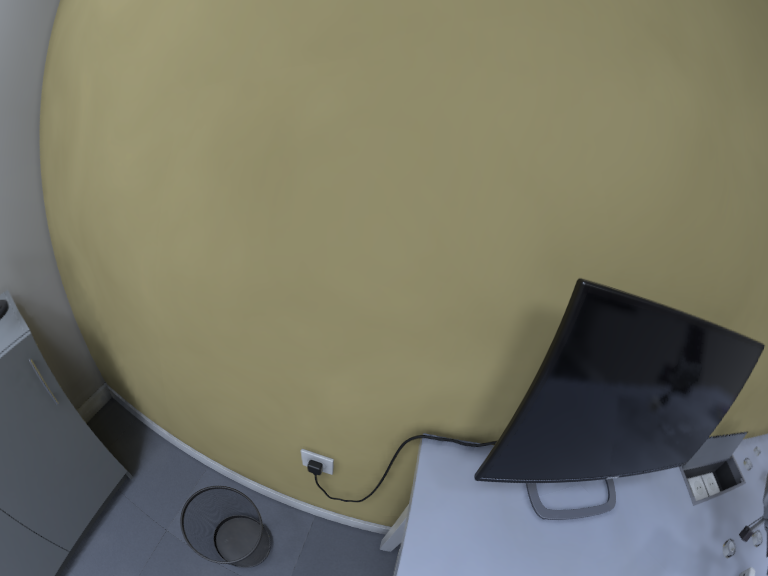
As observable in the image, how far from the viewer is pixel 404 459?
544 millimetres

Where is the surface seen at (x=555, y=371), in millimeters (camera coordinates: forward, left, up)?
(234, -163, -79)

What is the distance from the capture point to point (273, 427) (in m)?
0.598

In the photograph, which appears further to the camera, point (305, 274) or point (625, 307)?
point (305, 274)

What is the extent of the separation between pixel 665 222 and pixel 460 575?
54.8 cm

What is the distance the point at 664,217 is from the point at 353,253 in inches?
16.54

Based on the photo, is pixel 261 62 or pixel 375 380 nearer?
pixel 261 62

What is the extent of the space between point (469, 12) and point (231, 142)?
0.338 metres

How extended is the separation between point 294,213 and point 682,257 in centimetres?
54.7

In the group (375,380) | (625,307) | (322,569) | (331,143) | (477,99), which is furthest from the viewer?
(322,569)

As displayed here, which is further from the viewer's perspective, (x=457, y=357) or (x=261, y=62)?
(x=457, y=357)

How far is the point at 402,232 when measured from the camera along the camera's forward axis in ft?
1.099

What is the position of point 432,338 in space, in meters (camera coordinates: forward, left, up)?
(0.391, -0.067, -0.069)

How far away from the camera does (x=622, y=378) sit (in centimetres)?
22.6

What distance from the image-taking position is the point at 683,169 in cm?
20.6

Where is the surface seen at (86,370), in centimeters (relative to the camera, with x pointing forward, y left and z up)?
(83.9, 145.7, -40.4)

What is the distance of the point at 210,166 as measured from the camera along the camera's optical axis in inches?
13.54

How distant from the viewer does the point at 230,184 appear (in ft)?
1.151

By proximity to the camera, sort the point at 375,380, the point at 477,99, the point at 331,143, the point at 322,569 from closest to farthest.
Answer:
the point at 477,99, the point at 331,143, the point at 375,380, the point at 322,569

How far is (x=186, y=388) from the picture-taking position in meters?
0.639

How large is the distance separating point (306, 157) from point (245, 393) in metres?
0.505

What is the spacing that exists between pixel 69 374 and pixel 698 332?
1.945 meters

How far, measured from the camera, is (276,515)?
814 millimetres
